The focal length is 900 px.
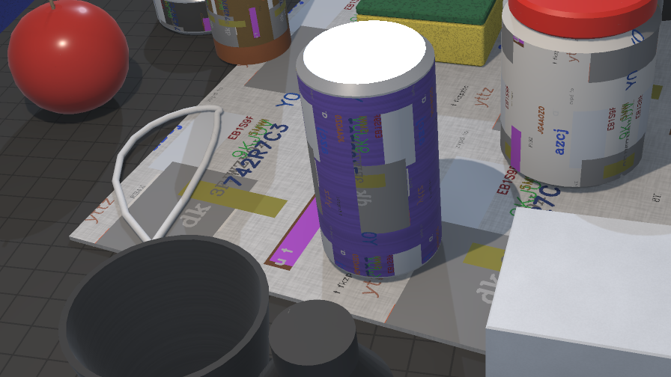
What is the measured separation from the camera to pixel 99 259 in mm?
519

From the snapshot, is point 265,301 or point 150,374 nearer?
point 265,301

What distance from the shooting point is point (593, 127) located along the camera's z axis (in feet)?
1.59

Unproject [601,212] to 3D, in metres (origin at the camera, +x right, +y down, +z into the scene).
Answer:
(0.148, 0.014, 0.502)

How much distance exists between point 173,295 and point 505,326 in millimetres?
147

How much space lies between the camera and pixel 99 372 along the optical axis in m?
0.38

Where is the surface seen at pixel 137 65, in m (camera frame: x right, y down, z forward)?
(-0.151, -0.094, 0.690)

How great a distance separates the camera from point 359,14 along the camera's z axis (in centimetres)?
64.1

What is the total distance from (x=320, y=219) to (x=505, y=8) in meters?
0.16

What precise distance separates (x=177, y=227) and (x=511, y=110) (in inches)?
8.06

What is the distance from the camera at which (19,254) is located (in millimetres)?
530

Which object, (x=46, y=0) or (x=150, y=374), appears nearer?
(x=150, y=374)

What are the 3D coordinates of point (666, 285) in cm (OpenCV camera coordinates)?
(13.7, 4.0, 37.5)

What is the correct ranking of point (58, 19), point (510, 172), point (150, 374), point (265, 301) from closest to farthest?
point (265, 301) → point (150, 374) → point (510, 172) → point (58, 19)

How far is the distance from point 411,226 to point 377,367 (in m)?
0.14

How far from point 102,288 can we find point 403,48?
0.17 metres

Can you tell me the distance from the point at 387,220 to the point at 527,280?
8.8 centimetres

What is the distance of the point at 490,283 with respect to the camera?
0.47 meters

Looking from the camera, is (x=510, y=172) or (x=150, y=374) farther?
(x=510, y=172)

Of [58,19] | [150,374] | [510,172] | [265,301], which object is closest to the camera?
[265,301]

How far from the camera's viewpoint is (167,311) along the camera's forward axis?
409mm

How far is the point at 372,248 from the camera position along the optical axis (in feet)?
1.51

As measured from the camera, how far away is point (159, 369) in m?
0.42
